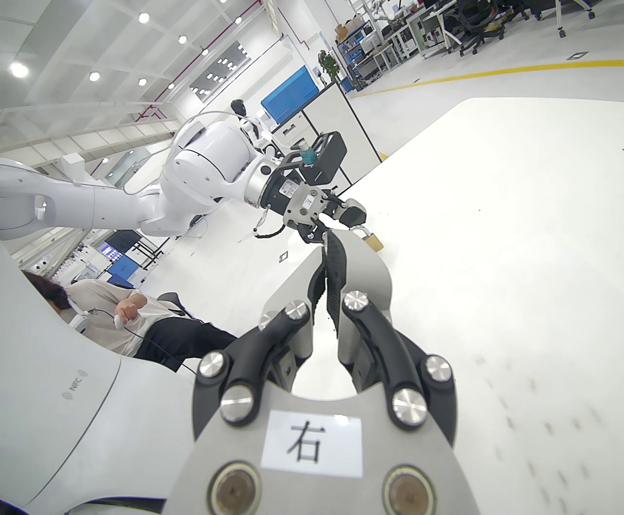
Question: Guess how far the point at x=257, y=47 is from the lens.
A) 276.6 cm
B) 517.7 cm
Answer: B) 517.7 cm

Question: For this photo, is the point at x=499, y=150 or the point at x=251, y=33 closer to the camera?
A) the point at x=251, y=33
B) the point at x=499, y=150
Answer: B) the point at x=499, y=150

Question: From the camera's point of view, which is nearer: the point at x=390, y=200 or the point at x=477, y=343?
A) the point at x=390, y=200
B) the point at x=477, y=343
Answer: B) the point at x=477, y=343

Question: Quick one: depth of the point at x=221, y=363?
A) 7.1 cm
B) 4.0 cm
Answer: A) 7.1 cm

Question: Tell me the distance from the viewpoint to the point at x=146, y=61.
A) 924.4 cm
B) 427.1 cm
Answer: B) 427.1 cm

